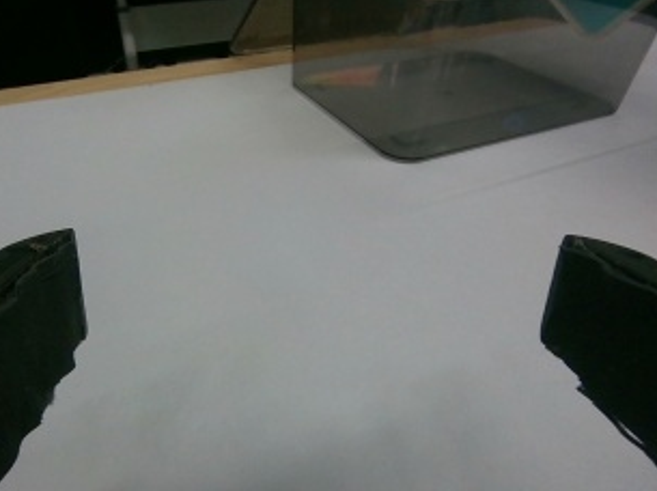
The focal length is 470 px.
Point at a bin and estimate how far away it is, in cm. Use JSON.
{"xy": [462, 85], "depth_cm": 28.2}
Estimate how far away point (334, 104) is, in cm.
35.0
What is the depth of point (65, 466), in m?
0.153
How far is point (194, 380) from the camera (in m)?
0.179
